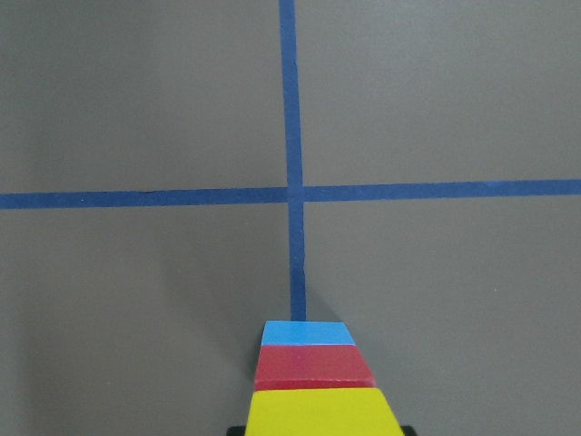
pixel <207, 220> depth from viewpoint (inches) ... 11
pixel <81, 389> depth from viewpoint (inches) ... 11
pixel <502, 31> depth from viewpoint (inches) ... 11
pixel <359, 42> depth from viewpoint (inches) ... 11
pixel <538, 341> depth from viewpoint (inches) ... 11
pixel <312, 194> depth from viewpoint (inches) ... 11
pixel <433, 74> depth (from camera) (inches) ... 11
Euclidean pixel <433, 74>–pixel <207, 220> (inches) ... 7
